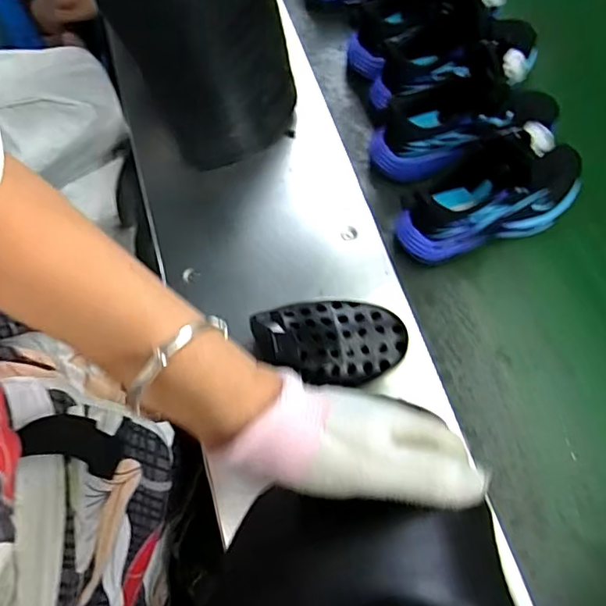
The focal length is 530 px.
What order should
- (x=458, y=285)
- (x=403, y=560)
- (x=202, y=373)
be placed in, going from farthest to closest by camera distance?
(x=458, y=285) > (x=202, y=373) > (x=403, y=560)

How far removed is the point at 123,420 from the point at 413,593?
0.332m

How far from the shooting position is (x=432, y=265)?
58.8 cm

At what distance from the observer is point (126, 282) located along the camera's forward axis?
0.260 m

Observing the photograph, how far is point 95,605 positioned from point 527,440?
0.409 metres

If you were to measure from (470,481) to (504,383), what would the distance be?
31.5 centimetres

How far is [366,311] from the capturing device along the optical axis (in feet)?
1.477

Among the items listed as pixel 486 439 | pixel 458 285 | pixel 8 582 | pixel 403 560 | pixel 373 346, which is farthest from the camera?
pixel 458 285

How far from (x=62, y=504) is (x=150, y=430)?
161 millimetres

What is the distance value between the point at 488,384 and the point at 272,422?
0.361m

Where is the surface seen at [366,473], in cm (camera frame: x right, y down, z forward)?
(2.8, 7.5, 23.3)

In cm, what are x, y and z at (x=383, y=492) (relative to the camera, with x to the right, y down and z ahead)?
(3.6, 8.5, 23.8)

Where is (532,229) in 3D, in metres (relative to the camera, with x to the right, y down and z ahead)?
(0.254, -0.082, 0.589)

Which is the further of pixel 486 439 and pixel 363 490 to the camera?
pixel 486 439

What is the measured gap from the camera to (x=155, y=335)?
0.821ft

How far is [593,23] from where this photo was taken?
787 mm

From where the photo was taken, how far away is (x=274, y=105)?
0.604 meters

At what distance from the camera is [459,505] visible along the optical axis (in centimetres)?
24.7

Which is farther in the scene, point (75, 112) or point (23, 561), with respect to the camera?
point (75, 112)

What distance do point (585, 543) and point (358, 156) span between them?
0.470m

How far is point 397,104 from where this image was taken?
57.4cm

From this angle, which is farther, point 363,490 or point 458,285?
point 458,285

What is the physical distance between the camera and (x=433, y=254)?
567mm
